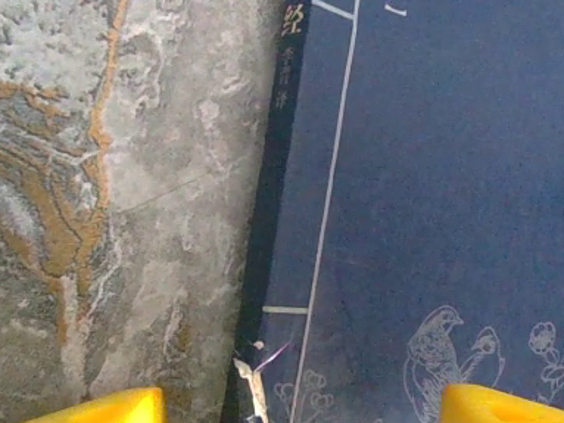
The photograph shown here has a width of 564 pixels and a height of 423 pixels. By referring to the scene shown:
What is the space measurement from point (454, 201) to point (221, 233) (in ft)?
0.146

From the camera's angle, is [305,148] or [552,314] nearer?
[305,148]

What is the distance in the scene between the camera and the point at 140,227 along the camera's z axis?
9.1 cm

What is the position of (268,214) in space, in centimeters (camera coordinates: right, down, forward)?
(-0.2, 0.0, 9.5)

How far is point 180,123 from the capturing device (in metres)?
0.093

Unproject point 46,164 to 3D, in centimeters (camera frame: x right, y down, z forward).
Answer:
(-3.4, -0.7, 8.4)

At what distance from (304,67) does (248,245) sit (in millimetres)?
31

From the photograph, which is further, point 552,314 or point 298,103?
point 552,314

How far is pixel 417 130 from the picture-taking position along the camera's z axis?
104 mm

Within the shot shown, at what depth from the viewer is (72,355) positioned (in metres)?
0.088

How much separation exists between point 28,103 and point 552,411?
85 millimetres

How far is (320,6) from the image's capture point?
3.66 inches

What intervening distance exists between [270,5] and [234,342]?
0.190ft

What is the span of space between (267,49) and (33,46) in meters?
0.037

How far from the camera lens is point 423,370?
0.109 m

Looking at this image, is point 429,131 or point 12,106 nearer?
point 12,106

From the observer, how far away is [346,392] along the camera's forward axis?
0.335ft

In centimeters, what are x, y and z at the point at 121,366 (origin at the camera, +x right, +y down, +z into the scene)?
(-2.5, 2.4, 9.2)

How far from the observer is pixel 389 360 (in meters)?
0.105

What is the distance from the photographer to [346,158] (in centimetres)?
9.8

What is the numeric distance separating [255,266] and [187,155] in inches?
0.84
